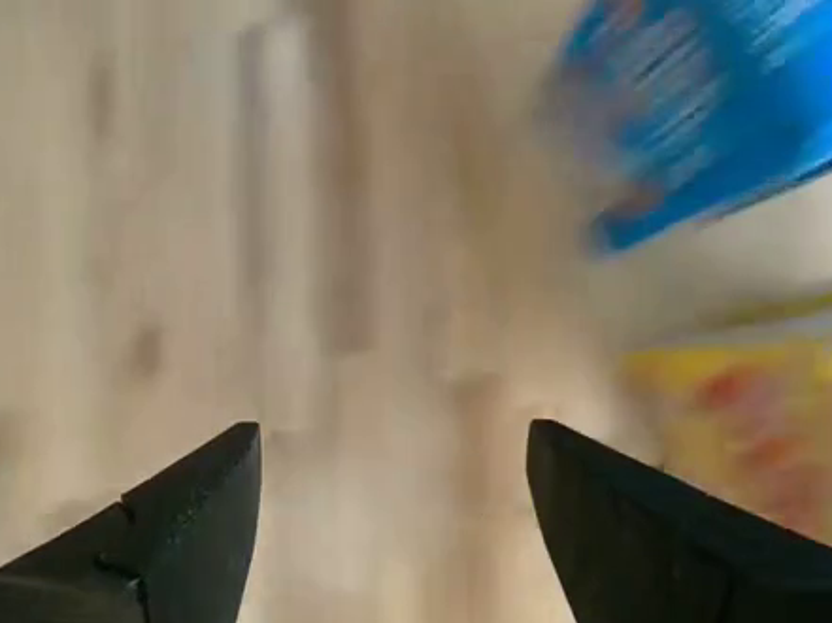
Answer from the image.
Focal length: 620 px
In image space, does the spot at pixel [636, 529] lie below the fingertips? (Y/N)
Y
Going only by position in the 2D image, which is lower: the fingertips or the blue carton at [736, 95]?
the fingertips
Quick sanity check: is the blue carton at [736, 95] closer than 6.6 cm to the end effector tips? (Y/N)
N
